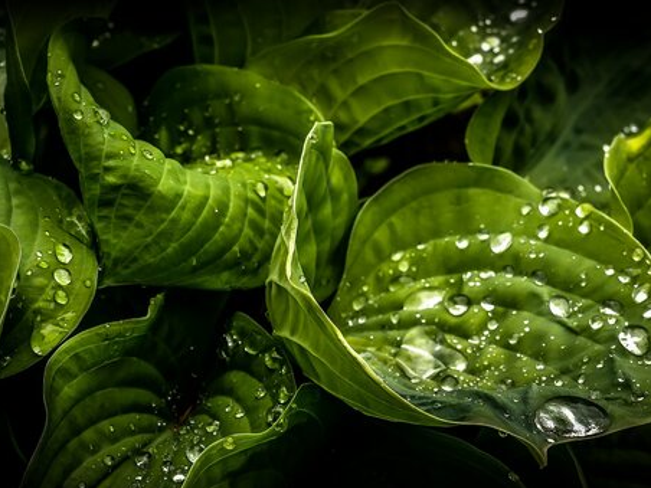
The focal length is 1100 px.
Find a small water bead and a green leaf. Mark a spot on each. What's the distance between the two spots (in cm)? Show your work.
Small water bead: pixel (571, 418), depth ~ 25.5 cm
Green leaf: pixel (490, 311), depth ~ 28.8 cm
Gap across the image ~ 2.6 cm
Depth gap = 28.8 - 25.5 = 3.3 cm
Distance = sqrt(gap across the image**2 + depth gap**2) = sqrt(2.6**2 + 3.3**2) = 4.2 cm
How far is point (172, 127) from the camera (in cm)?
33.2
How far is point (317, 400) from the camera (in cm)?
28.5
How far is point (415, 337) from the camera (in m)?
0.290
